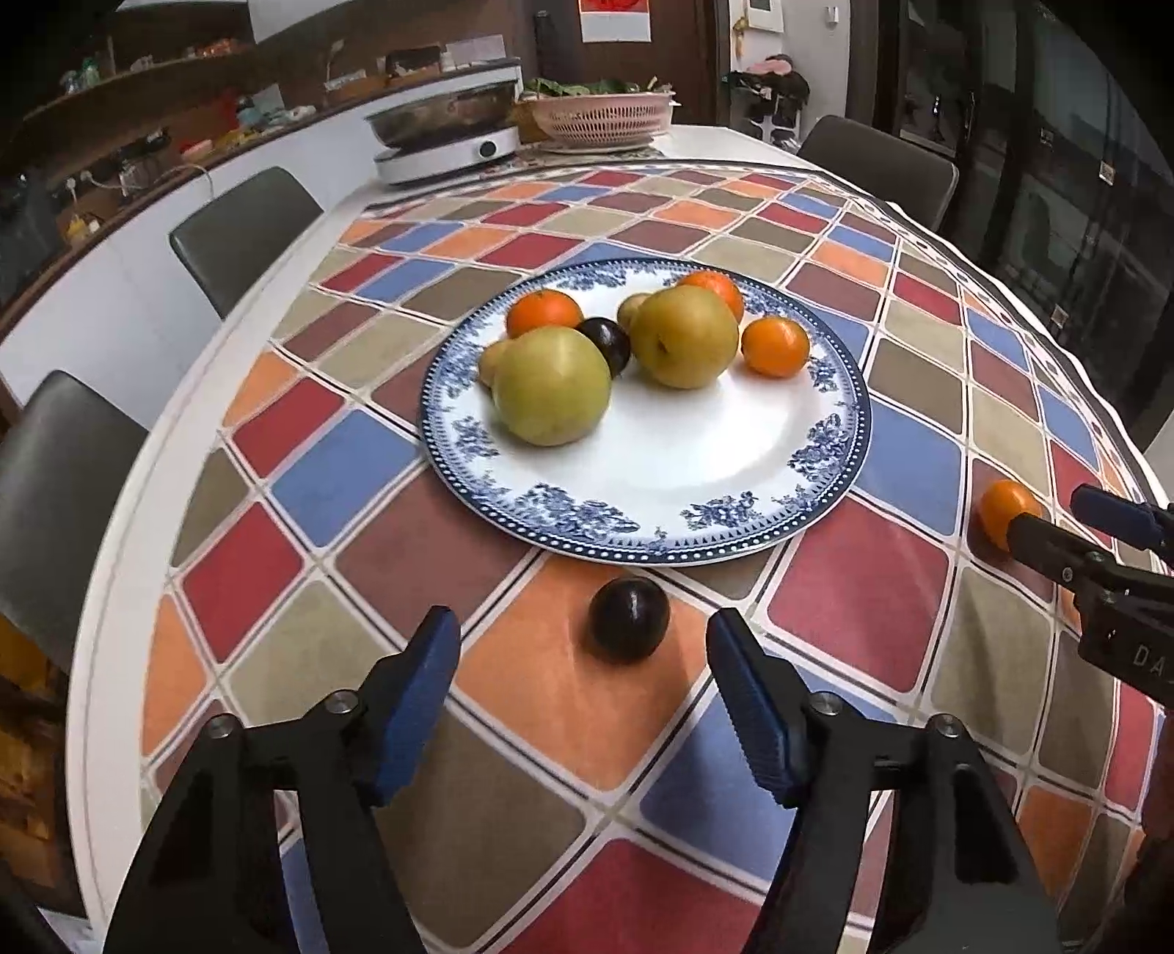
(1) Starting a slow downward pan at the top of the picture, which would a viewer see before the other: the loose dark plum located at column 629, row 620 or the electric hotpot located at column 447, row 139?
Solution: the electric hotpot
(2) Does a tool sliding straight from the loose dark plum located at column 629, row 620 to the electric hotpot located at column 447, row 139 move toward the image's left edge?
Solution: yes
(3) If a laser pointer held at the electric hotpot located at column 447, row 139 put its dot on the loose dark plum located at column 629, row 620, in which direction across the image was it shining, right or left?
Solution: right
